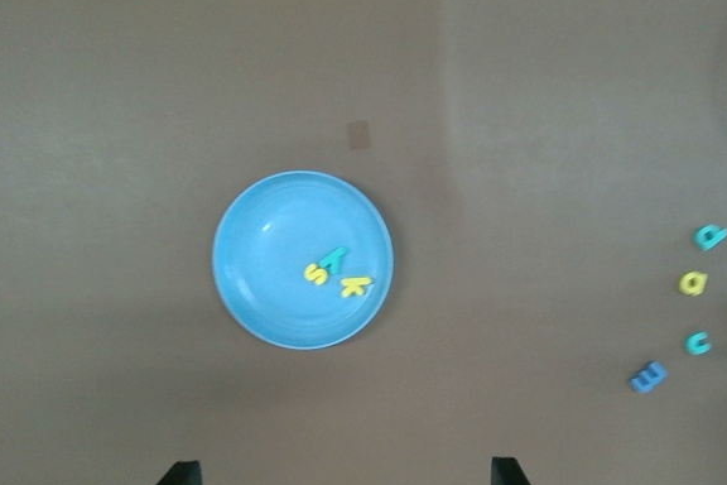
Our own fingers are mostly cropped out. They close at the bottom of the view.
Query: Which direction, left or right, aligns the end effector with the blue plate at (256, 265)?
[1] right
[2] left
Result: [2] left
Query: Does the robot need to move its hand up or down, as its camera sees things, to point at the blue plate at (256, 265)?
[1] down
[2] up
Result: [2] up
Query: Question for the scene: gripper goes 25 inches ahead in its facing direction — is the blue plate at (256, 265) still beyond it?
[1] No
[2] Yes
Result: [1] No
